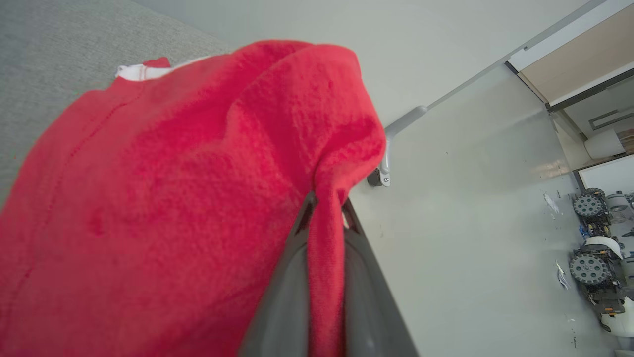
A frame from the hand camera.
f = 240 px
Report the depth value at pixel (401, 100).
around 0.715 m
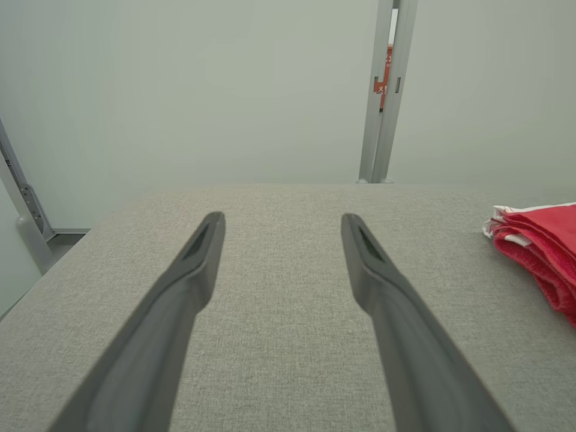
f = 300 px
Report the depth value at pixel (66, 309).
around 0.274 m
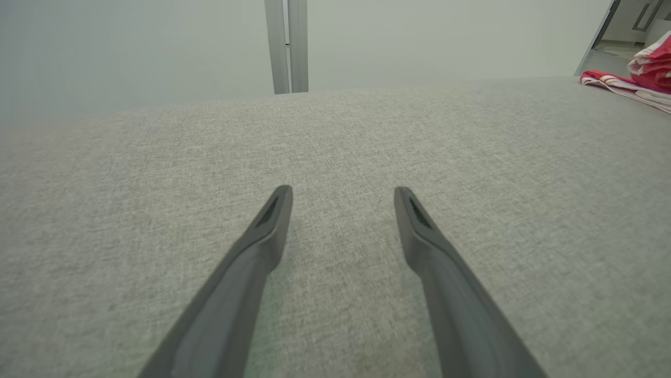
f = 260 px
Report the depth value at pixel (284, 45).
around 0.514 m
